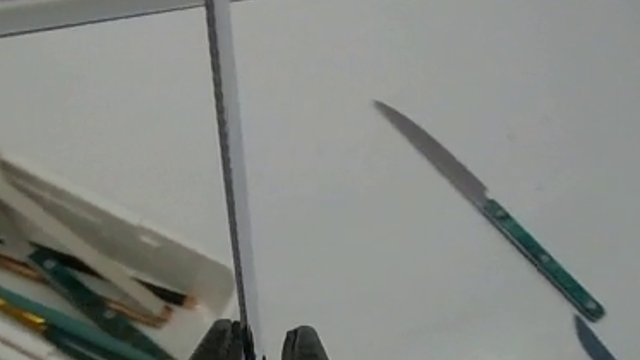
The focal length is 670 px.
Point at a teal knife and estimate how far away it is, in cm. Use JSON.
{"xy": [424, 143], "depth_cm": 52.3}
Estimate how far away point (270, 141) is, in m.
0.50
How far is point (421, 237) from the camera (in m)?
0.48
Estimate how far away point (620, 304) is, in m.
0.49
